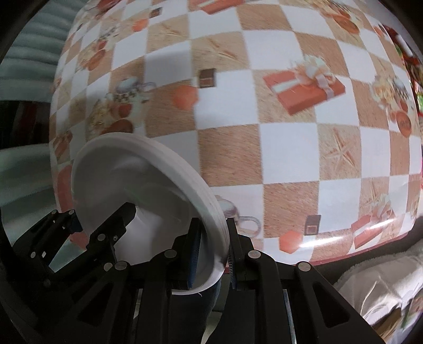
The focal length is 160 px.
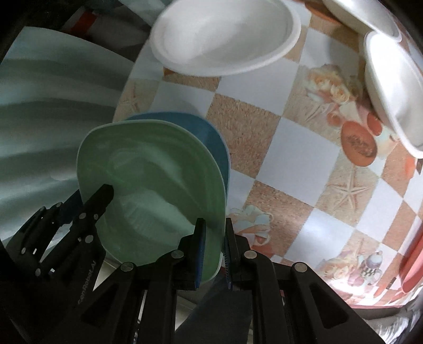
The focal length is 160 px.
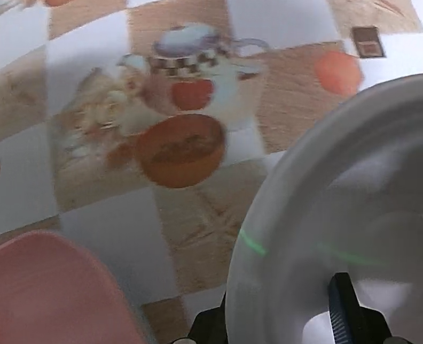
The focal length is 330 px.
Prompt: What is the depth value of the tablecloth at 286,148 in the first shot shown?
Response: 14.5 cm

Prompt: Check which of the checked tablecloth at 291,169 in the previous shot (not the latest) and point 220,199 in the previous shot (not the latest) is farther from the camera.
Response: The checked tablecloth at 291,169 in the previous shot (not the latest)

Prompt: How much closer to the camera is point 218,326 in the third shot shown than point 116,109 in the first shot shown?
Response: 8.4 cm

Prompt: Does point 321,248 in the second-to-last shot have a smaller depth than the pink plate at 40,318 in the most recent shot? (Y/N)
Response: N

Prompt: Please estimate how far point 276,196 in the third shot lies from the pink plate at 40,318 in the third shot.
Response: 15.6 cm

